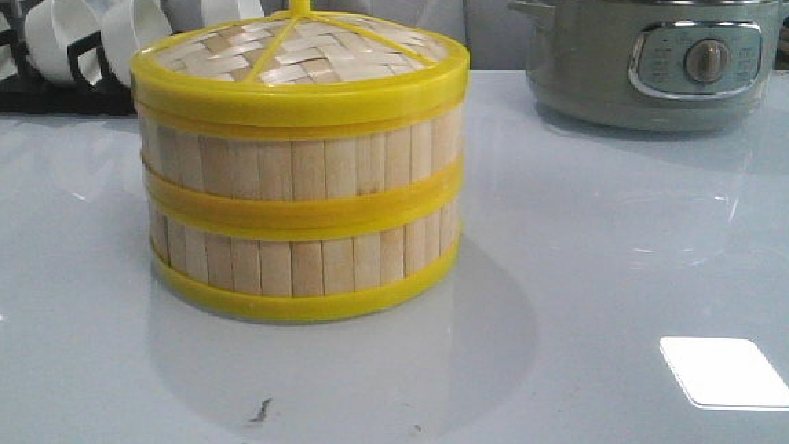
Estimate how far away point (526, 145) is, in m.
0.68
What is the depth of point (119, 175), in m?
0.61
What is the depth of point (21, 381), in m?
0.36
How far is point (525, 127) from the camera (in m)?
0.74
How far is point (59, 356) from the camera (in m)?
0.38
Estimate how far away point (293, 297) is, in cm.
39.4
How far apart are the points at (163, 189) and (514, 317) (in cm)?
22.5
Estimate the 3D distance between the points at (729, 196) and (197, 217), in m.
0.44
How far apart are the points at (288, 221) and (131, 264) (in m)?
0.15
